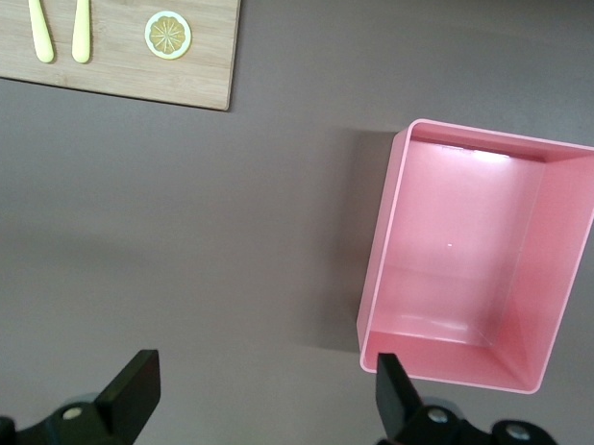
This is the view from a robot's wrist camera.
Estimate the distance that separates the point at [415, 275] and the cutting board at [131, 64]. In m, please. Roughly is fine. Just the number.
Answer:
0.50
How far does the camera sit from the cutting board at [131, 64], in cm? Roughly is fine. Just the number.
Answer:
49
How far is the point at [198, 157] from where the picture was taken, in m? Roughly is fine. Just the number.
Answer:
0.53
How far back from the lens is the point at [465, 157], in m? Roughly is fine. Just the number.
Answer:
0.53
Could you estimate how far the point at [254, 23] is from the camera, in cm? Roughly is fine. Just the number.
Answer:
50
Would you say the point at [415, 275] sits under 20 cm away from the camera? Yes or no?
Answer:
No.
